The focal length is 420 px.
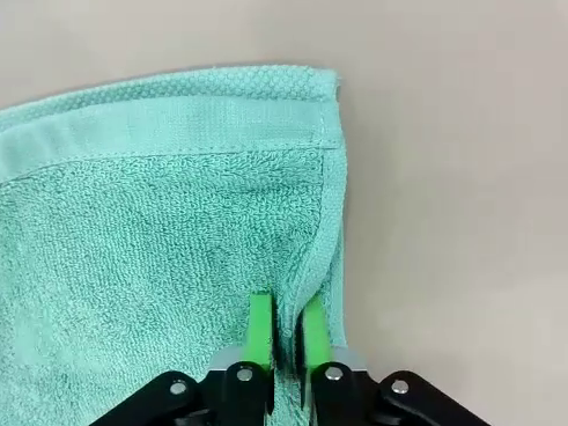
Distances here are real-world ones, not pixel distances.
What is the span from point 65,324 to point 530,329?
0.660 feet

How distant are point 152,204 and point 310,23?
83mm

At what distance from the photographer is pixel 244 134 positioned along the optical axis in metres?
0.13

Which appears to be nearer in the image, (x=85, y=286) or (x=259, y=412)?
(x=259, y=412)

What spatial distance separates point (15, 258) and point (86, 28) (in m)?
0.09

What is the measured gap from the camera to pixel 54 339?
146mm

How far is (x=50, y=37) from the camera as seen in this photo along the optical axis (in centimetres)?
13.5

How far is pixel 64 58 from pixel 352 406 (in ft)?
0.49

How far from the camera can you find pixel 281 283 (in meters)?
0.14

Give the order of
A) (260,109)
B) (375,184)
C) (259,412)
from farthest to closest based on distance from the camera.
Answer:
1. (375,184)
2. (260,109)
3. (259,412)

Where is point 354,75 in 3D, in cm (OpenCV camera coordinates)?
(2.5, -4.8, 14.2)

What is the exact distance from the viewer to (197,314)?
0.14 metres

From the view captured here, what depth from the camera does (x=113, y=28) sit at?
13.6 cm

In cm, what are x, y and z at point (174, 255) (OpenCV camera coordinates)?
(-3.7, 1.4, 13.9)

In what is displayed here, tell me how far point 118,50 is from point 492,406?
231 millimetres

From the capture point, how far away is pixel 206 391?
92 mm

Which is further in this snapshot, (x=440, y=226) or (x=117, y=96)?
(x=440, y=226)

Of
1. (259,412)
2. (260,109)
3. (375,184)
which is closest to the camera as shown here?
(259,412)

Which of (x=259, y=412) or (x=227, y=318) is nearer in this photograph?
(x=259, y=412)

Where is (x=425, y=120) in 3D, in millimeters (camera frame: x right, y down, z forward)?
(52, -34, 146)

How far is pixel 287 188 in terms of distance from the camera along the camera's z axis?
0.437 feet

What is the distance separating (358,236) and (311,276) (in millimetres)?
33

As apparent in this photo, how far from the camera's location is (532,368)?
0.566ft
